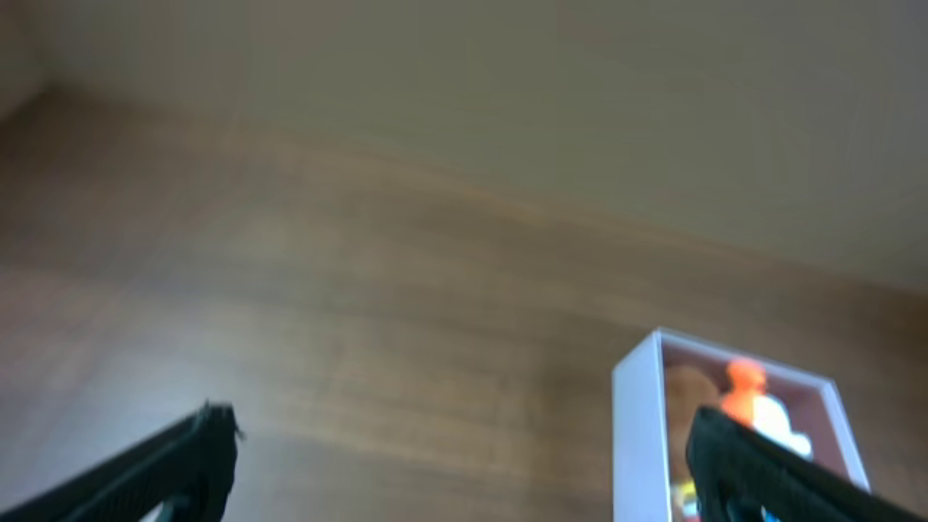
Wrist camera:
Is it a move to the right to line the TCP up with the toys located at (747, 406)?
Yes
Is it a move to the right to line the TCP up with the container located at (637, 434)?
Yes
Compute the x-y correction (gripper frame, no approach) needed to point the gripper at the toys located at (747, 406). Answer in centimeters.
Right: 25.8 cm; down: 23.3 cm
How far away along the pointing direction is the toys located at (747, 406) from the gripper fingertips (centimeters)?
25.4 cm
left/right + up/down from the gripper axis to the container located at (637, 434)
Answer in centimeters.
Right: 15.6 cm; down: 25.4 cm
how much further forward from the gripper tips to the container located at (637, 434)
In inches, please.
9.5 in
